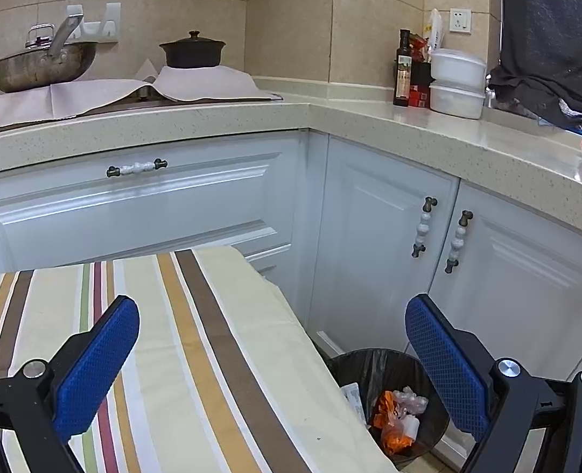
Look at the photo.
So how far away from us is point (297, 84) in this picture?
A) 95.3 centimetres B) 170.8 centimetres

A

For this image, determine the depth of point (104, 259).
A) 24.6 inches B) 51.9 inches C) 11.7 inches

A

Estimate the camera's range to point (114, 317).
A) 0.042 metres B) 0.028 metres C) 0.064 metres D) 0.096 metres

D

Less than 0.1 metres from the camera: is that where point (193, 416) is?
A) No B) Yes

A

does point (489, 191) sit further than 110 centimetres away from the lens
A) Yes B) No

B

